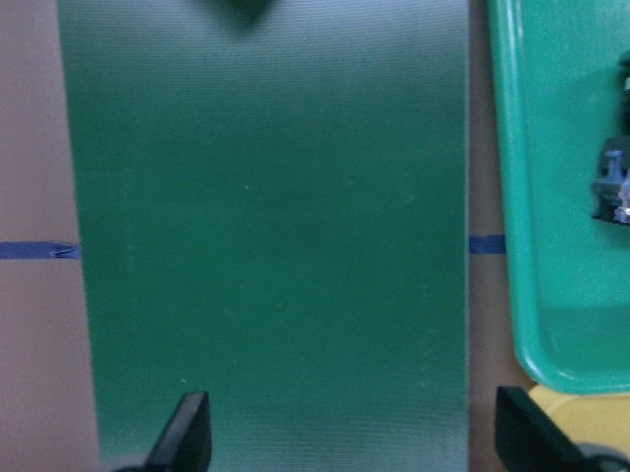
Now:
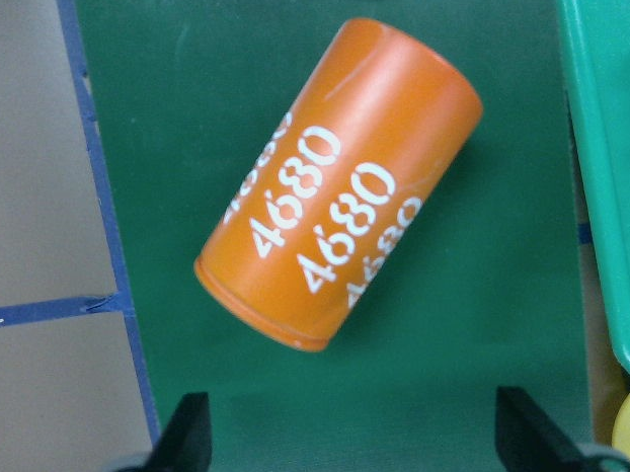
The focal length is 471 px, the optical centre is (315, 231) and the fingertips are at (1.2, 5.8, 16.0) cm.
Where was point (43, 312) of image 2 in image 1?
[17, 252]
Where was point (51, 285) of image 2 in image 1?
[26, 228]
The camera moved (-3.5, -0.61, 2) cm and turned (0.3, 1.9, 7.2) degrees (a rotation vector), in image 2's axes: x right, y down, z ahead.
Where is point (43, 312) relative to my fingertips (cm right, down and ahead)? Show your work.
Match in image 1: (17, 252)
Lens distortion: small
With the camera's turn undone = (17, 252) rotated by (-0.3, -1.9, -7.2) degrees = (0, 294)
Parallax in x = 0 - 43 = -43 px
Pixels from centre = 0 - 315 = -315 px
Depth = (focal length × move right - pixels from centre × move ahead) / parallax = (471 × (-3.5) - (-315) × 2) / (-43) = (-1648.5 - (-630)) / (-43) = -1018.5 / (-43) = 23.7 cm
Right of the camera = (x - centre x) × depth / focal length = (43 - 315) × 23.7 / 471 = -13.7 cm
Down from the camera = (y - centre y) × depth / focal length = (312 - 231) × 23.7 / 471 = 4.1 cm
Offset = (right, down, depth) - fingertips = (-13.7, 4.1, 23.7) - (1.2, 5.8, 16.0) = (-14.9, -1.7, 7.7) cm
Between the fingers? no
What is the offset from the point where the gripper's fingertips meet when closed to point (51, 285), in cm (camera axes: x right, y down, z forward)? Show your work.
Match in image 1: (26, 228)
Lens distortion: small
With the camera's turn undone = (26, 228) rotated by (-0.3, -1.9, -7.2) degrees = (6, 268)
Parallax in x = 6 - 51 = -45 px
Pixels from centre = 6 - 315 = -309 px
Depth = (focal length × move right - pixels from centre × move ahead) / parallax = (471 × (-3.5) - (-309) × 2) / (-45) = (-1648.5 - (-618)) / (-45) = -1030.5 / (-45) = 22.9 cm
Right of the camera = (x - centre x) × depth / focal length = (51 - 315) × 22.9 / 471 = -12.8 cm
Down from the camera = (y - centre y) × depth / focal length = (285 - 231) × 22.9 / 471 = 2.6 cm
Offset = (right, down, depth) - fingertips = (-12.8, 2.6, 22.9) - (1.2, 5.8, 16.0) = (-14.0, -3.2, 6.9) cm
Between the fingers? no
